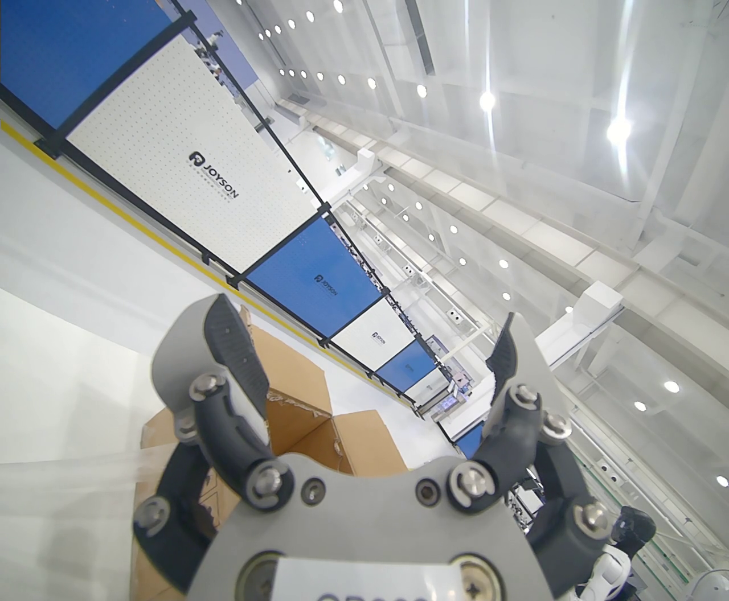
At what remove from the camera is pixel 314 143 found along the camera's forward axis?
1030.0 centimetres

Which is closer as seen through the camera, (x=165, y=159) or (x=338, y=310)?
(x=165, y=159)

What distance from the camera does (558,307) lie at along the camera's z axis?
8.535 metres

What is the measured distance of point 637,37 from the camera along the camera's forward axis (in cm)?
440.9

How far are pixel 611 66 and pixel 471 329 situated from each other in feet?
24.809

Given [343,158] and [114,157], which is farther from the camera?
[343,158]

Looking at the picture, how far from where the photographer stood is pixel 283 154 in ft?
7.093

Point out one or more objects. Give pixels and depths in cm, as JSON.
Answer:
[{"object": "box", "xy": [297, 422], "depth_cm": 56.0}]

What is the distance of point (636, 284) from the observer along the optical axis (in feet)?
22.374

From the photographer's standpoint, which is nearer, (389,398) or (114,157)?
(114,157)

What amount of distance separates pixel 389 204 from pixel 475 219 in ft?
10.829

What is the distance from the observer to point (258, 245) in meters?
2.510

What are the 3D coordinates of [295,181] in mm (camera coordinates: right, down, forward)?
(-666, -1057, 2365)

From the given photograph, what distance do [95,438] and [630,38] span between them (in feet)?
28.715

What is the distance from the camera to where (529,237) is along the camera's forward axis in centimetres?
820.3

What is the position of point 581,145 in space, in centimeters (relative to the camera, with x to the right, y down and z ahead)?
(554.2, -411.9, 680.1)

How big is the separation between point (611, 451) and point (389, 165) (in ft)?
40.497

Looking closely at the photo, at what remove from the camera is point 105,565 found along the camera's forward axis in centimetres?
25.5
